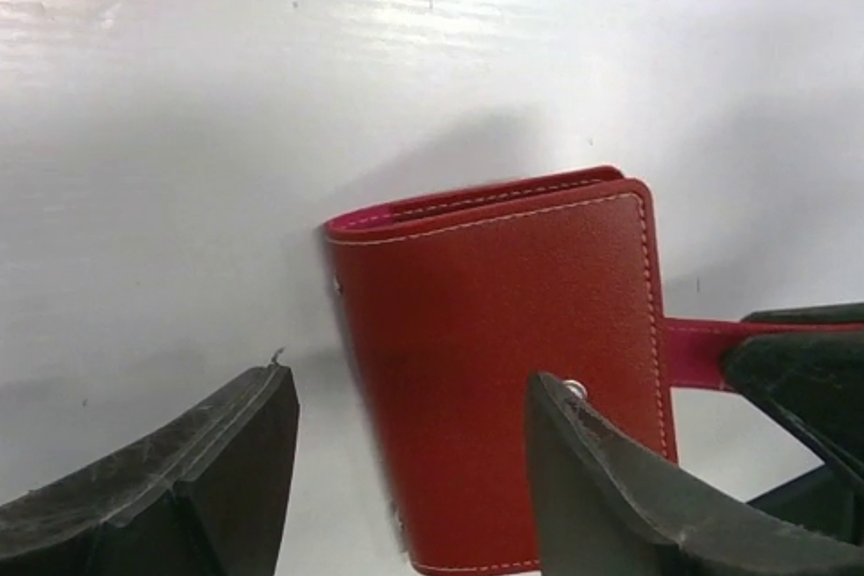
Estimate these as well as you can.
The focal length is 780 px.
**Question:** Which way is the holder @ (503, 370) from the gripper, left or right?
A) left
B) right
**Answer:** B) right

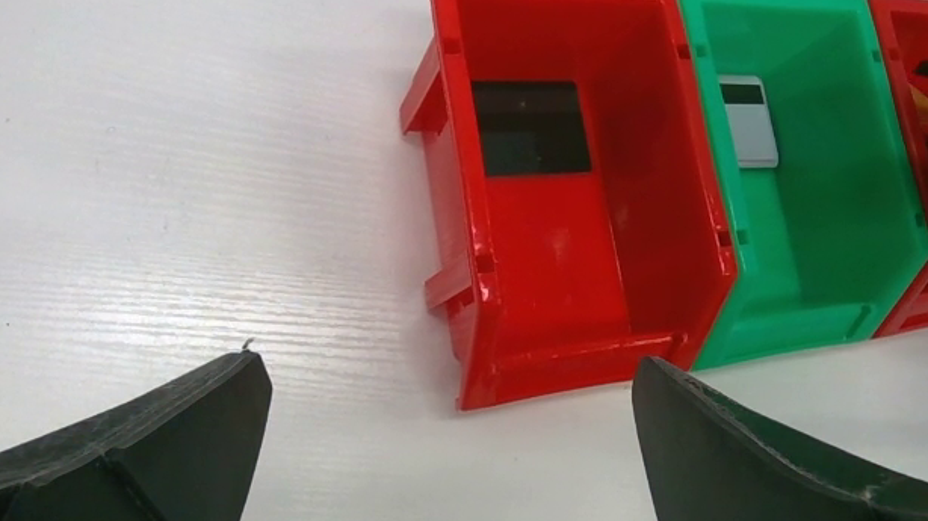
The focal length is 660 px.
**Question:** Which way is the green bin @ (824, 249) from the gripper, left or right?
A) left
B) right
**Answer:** B) right

